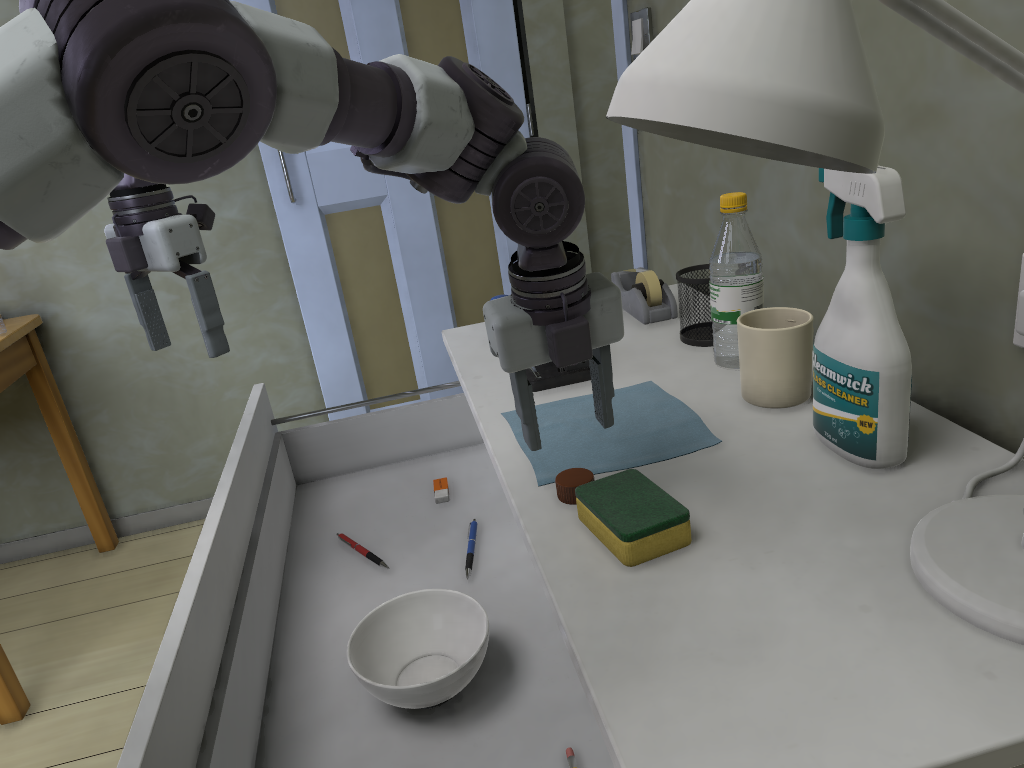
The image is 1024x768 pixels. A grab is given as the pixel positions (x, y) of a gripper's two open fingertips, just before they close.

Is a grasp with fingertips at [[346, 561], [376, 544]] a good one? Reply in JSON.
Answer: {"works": true}

